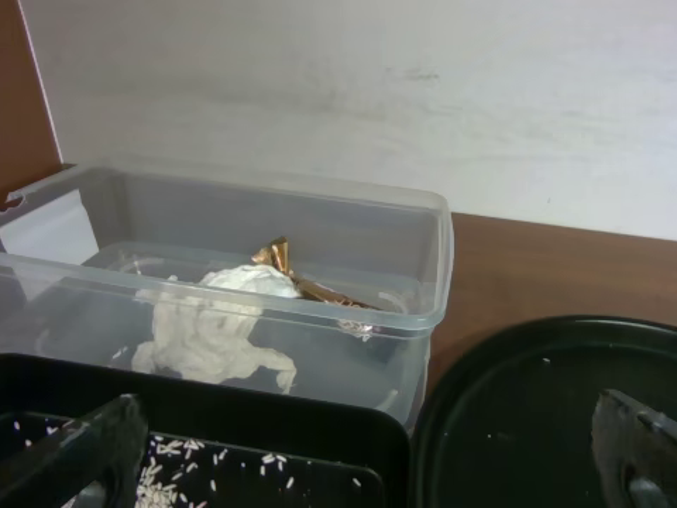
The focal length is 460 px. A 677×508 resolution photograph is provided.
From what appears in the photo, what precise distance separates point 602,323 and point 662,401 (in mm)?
76

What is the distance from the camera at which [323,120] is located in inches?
23.56

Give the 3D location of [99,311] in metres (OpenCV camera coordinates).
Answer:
(-0.152, 0.037, 0.304)

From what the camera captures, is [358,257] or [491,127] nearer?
[358,257]

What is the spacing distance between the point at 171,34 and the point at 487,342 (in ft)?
1.747

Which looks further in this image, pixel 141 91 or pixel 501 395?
pixel 141 91

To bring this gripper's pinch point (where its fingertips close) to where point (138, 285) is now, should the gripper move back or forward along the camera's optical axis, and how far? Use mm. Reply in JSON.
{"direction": "forward", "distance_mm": 166}

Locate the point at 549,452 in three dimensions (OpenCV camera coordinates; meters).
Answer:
(0.136, 0.128, 0.284)

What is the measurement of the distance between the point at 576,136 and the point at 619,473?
0.546 metres

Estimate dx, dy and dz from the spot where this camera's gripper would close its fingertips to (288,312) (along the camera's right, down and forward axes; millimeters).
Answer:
(-32, -3, 151)

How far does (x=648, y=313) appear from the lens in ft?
1.397

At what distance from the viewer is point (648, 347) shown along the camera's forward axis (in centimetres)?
36.8

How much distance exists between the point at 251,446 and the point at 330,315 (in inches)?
4.30

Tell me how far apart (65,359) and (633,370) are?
43.5 centimetres

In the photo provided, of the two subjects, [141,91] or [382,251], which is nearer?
[382,251]

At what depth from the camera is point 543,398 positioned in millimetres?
323

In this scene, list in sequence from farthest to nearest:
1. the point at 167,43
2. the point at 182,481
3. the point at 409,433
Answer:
1. the point at 167,43
2. the point at 409,433
3. the point at 182,481

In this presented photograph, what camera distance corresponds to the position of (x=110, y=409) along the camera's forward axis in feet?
0.285

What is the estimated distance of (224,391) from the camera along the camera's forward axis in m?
0.278

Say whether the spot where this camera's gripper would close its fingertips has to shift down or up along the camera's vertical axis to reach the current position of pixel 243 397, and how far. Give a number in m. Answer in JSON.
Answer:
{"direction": "down", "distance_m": 0.051}

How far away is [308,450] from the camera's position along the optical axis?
279mm

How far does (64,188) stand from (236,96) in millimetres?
282

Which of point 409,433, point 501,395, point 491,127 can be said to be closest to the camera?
point 409,433

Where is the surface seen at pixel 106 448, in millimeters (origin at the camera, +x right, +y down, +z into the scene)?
(-41, 35, 84)

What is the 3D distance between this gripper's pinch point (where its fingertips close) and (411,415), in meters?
0.227

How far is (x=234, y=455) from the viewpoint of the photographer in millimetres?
281

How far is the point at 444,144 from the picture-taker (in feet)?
1.894
